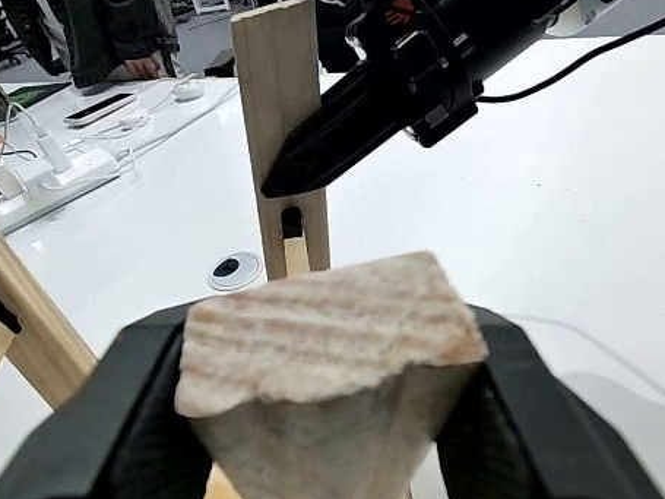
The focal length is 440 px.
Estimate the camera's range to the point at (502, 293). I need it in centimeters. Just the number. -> 33.0
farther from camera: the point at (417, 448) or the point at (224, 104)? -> point at (224, 104)
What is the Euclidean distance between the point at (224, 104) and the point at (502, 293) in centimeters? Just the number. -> 57.6
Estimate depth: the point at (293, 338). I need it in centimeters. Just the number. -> 6.5
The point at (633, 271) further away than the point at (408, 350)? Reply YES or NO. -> YES
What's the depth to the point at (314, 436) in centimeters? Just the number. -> 6.6
